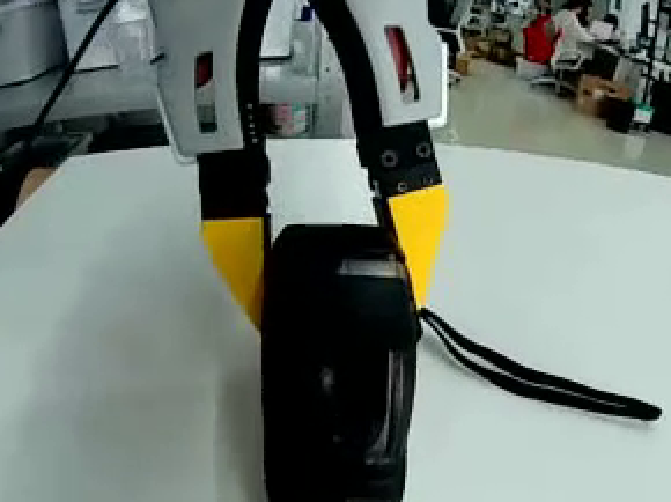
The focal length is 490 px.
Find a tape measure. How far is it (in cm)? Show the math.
Location: (341, 387)
Endpoints: (264, 397), (413, 397)
Span in the image = 413 - 264 = 149 px
True span ≈ 4.2 cm
Depth = focal length × true span / span in the image = 490 × 4.2 / 149 = 13.8 cm
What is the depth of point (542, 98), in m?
3.899
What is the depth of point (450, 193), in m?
0.367
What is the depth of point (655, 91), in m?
3.385
